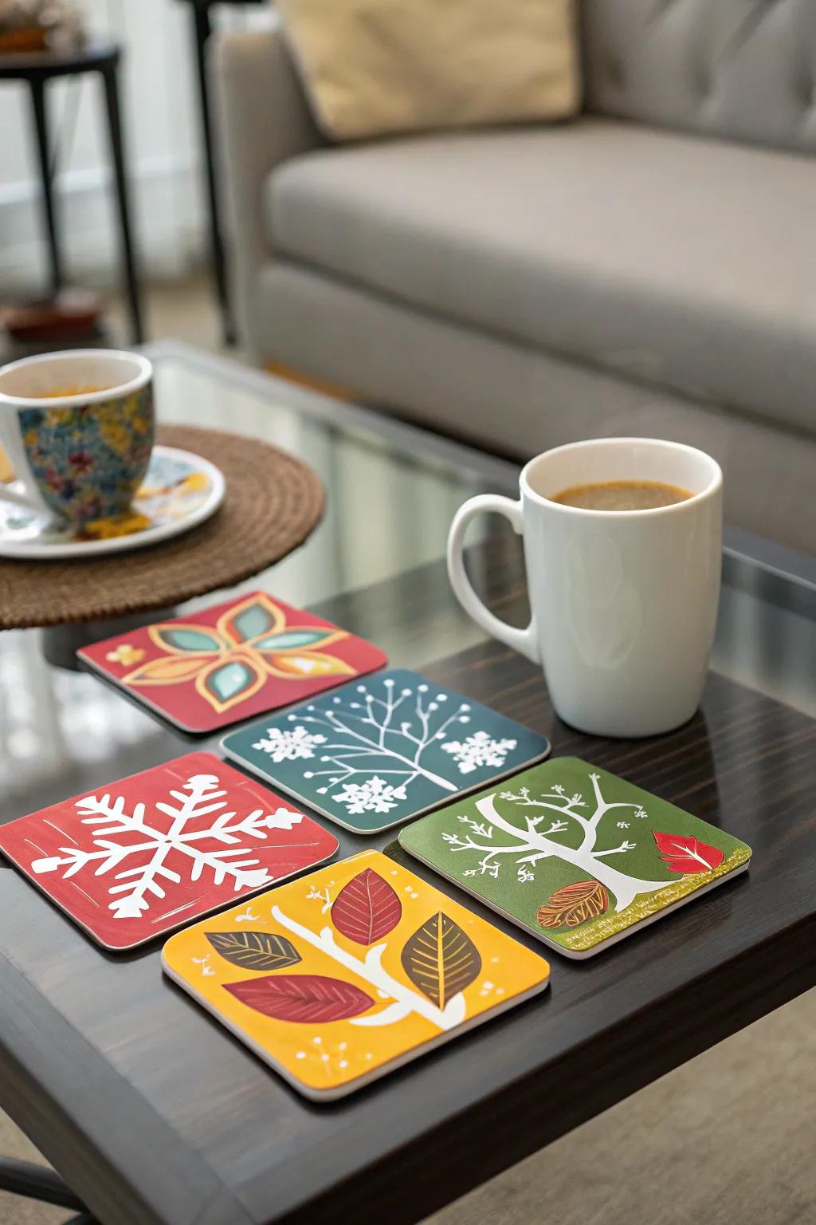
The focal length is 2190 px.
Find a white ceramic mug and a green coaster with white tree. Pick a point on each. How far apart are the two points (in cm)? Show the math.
White ceramic mug: at (612, 583), depth ≈ 83.6 cm
Green coaster with white tree: at (575, 852), depth ≈ 78.0 cm
Difference across the image ≈ 9.8 cm
Depth difference = 83.6 − 78.0 = 5.6 cm
Total distance = √(difference across the image² + depth difference²) = √(9.8² + 5.6²) = 11.3 cm
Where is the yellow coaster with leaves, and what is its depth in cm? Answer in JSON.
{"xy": [349, 973], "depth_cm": 72.8}
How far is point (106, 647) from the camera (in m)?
0.946
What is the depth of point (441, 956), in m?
0.734
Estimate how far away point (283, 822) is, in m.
0.807
